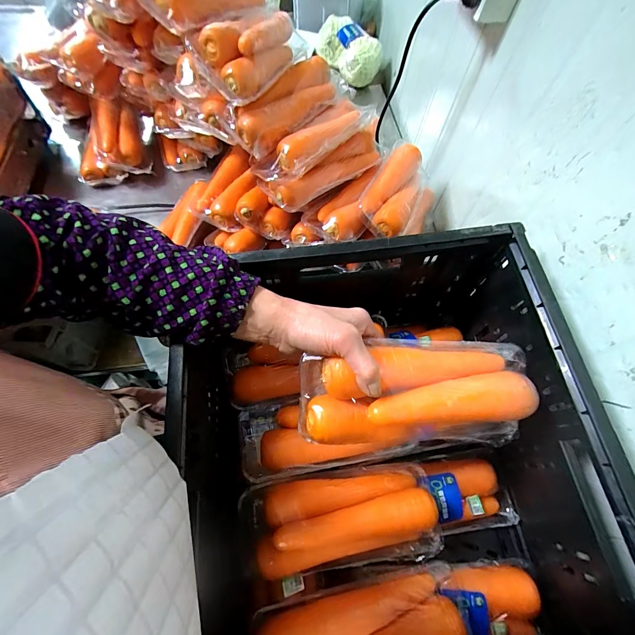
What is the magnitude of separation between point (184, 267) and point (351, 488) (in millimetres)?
318

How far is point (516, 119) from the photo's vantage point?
452mm

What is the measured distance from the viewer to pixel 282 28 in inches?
19.79

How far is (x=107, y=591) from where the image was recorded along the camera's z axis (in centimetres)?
14.8

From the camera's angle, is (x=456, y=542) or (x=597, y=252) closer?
(x=597, y=252)

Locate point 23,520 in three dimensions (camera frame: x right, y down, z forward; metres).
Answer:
(-0.119, 0.082, 0.131)

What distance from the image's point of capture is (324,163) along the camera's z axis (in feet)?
1.712

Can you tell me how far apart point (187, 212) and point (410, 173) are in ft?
1.274

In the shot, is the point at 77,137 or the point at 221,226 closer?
the point at 221,226

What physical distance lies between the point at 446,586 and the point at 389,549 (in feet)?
0.271

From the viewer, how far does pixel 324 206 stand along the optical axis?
517mm

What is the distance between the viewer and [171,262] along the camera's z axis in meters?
0.288

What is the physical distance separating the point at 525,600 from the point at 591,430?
0.227 meters

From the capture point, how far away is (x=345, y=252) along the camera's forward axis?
36.7cm

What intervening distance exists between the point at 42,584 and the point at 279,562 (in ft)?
0.932

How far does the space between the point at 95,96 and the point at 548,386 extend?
878 mm

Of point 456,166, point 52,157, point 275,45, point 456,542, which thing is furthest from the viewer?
point 52,157

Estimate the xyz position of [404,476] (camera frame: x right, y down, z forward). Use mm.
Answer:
(108, 199, 406)

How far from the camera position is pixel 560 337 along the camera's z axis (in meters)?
0.325

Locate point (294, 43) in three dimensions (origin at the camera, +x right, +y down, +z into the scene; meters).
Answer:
(-0.041, -0.477, 0.565)

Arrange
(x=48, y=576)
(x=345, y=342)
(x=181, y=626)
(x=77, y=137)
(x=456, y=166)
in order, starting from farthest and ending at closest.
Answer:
(x=77, y=137)
(x=456, y=166)
(x=345, y=342)
(x=181, y=626)
(x=48, y=576)

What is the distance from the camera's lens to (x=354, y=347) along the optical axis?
267 mm

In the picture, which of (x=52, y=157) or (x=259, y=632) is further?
(x=52, y=157)
